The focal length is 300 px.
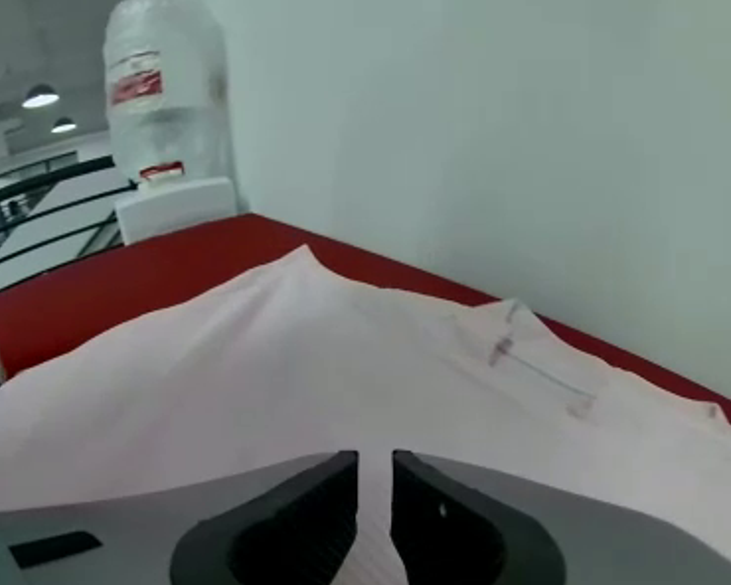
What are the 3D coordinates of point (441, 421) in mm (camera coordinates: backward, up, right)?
(-154, -72, 42)

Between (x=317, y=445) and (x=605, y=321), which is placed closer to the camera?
(x=317, y=445)

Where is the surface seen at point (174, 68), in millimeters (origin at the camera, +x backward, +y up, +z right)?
(-513, 497, -417)

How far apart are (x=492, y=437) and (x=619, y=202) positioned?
0.211m

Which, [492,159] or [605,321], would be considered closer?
[605,321]

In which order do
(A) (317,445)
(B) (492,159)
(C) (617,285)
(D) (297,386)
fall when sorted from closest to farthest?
(A) (317,445)
(D) (297,386)
(C) (617,285)
(B) (492,159)

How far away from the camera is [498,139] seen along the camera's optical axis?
0.254m

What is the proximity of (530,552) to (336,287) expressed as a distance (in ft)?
0.847

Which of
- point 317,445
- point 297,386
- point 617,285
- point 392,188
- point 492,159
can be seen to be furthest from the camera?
point 392,188

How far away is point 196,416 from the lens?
0.151 metres

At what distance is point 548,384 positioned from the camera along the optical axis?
17.9cm

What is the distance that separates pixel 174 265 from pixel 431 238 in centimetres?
36.8

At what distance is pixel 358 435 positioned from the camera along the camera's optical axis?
5.71 inches

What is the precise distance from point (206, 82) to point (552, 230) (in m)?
0.785

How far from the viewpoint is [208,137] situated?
63.9 cm

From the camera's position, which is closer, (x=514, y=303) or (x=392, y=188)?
(x=514, y=303)

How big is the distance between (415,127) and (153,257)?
0.450 m

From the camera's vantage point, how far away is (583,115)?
7.61 inches

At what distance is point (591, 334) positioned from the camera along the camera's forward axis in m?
0.237

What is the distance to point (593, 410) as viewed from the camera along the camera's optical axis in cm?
15.4

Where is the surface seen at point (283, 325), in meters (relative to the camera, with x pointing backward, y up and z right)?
(-0.232, -0.026, -0.065)

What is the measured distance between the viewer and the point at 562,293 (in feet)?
0.826

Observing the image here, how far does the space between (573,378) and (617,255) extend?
0.380ft
